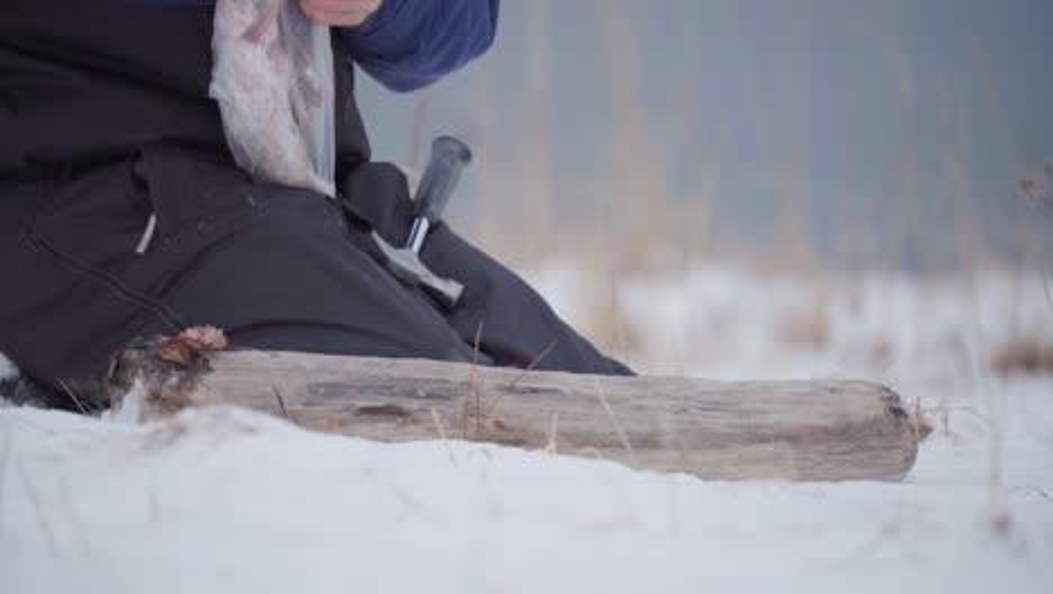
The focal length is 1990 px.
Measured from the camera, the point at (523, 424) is 8 feet away.
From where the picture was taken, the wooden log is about 8 feet away.
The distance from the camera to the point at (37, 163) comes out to 9 feet.
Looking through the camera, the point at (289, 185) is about 9 feet away.
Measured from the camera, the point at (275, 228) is 9 feet away.
